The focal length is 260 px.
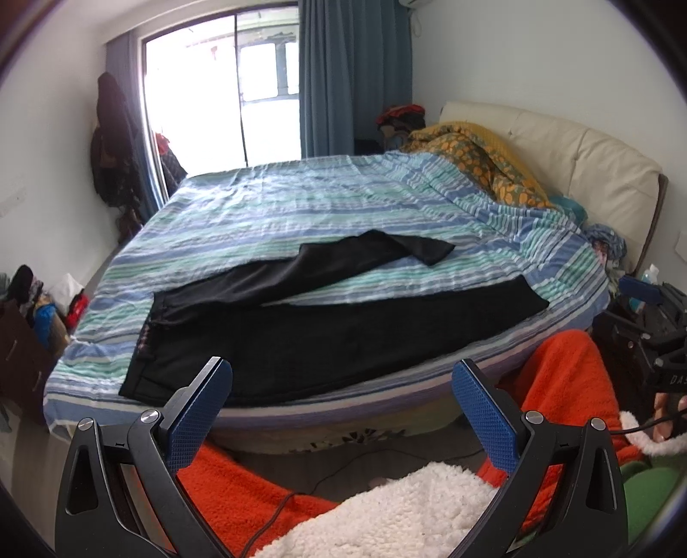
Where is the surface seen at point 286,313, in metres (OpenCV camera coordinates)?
(-0.112, 0.061, 0.537)

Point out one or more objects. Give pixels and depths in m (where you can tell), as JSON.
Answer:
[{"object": "cream headboard", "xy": [600, 172]}, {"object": "yellow patterned quilt", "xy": [480, 159], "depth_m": 1.092}, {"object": "thin black cable", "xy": [268, 524]}, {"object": "bed", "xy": [301, 202], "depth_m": 1.091}]

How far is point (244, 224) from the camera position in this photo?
3.031ft

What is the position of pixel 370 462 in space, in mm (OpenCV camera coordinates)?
(89, 531, 656)

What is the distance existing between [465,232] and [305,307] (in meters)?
0.626

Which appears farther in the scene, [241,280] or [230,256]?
[230,256]

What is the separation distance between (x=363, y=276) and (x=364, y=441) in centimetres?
40.2

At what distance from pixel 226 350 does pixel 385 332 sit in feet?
0.983

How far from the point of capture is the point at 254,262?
27.32 inches

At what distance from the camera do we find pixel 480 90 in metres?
1.287

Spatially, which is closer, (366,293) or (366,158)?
(366,293)

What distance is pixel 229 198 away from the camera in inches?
46.97

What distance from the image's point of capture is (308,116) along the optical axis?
214.7 centimetres

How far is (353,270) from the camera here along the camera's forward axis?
2.185ft

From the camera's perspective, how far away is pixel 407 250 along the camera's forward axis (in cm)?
74.5

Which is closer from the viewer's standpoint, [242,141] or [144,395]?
[144,395]

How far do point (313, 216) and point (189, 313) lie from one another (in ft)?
1.949

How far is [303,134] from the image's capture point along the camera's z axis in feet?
7.412
